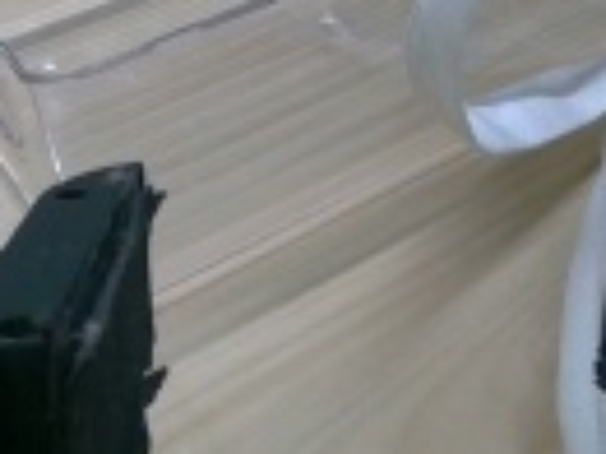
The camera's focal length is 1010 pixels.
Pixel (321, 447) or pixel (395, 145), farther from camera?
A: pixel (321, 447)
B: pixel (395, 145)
B: pixel (395, 145)
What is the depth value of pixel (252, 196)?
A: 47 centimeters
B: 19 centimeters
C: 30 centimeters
C: 30 centimeters
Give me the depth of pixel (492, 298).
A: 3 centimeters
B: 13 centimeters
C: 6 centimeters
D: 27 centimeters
D: 27 centimeters
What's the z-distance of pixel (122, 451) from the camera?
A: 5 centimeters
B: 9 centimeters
B: 9 centimeters
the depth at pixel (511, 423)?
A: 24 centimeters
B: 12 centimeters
A: 24 centimeters
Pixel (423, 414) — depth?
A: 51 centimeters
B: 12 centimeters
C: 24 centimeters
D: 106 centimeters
C: 24 centimeters
